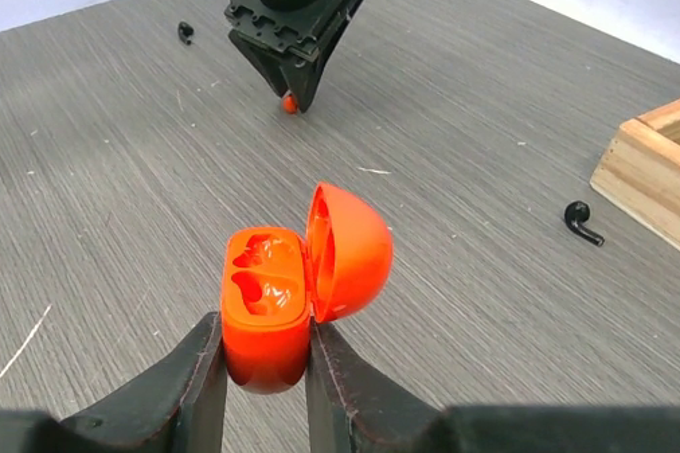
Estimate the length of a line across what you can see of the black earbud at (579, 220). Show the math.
Real size ≈ 2.8 cm
Opposite edges: (571, 202), (589, 241)
Apparent size = √((589 - 571)² + (241 - 202)²) = 43 px
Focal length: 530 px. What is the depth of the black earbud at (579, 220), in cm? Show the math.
Depth = focal length · real size / apparent size = 530 · 2.8 / 43 = 34.5 cm
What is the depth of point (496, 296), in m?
0.32
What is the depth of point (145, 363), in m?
0.30
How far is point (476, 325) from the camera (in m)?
0.30
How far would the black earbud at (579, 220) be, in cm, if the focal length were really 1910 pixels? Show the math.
Depth = focal length · real size / apparent size = 1910 · 2.8 / 43 = 124.4 cm
